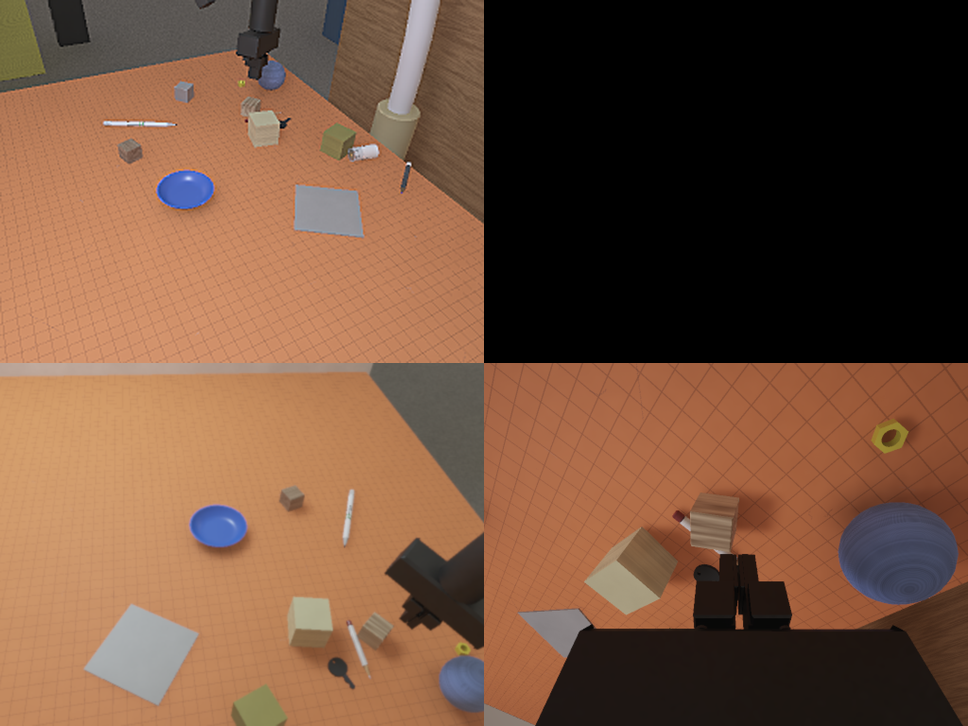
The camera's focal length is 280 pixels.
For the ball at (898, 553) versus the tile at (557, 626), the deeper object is the tile.
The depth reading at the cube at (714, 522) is 0.198 metres.
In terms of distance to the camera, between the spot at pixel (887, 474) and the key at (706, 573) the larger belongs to the key at (706, 573).
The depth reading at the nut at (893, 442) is 0.171 metres.
